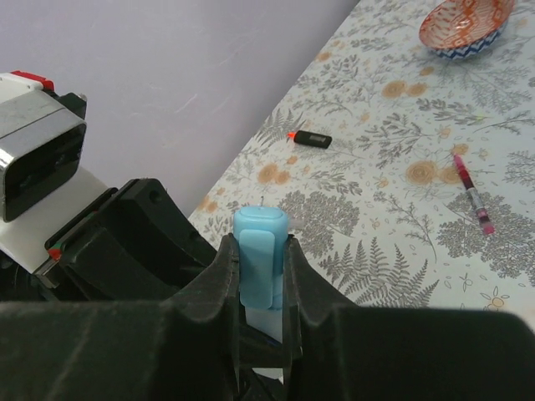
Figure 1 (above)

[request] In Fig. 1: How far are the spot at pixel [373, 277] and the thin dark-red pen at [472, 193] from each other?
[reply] 153mm
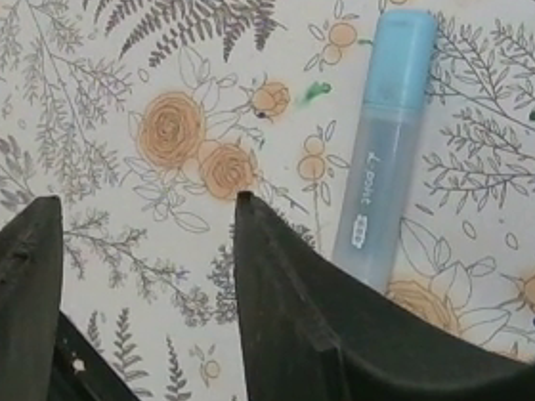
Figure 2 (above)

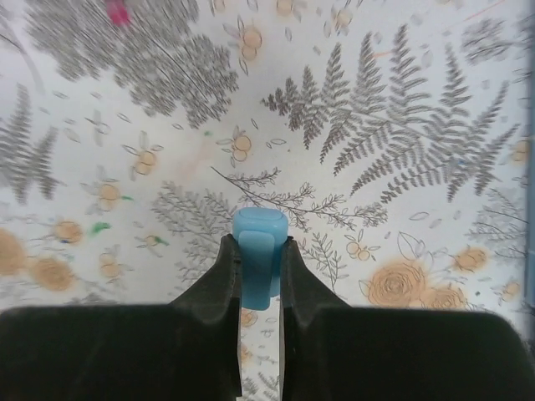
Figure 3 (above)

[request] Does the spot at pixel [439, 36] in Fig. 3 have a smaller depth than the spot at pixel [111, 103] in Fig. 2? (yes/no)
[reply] yes
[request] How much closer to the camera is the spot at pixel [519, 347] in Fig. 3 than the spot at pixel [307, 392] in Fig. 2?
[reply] 46mm
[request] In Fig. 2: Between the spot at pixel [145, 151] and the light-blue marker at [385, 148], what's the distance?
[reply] 131mm
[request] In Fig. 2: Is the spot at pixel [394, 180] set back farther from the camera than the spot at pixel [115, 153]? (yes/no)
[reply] no
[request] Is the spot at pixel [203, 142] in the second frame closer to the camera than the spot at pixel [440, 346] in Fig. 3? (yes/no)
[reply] no
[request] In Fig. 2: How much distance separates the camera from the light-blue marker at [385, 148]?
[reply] 306mm
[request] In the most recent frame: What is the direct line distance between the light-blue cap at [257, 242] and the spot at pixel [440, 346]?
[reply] 102mm
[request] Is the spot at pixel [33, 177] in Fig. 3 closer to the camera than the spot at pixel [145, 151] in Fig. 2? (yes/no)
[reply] yes
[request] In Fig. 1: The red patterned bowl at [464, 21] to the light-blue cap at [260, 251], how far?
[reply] 569mm
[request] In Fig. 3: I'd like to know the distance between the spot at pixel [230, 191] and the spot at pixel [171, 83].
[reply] 74mm
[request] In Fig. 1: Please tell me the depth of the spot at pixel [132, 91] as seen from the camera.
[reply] 585mm
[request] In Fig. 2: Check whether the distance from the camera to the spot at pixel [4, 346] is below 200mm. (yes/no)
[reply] yes
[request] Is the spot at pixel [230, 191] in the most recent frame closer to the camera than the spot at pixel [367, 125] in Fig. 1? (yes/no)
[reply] yes
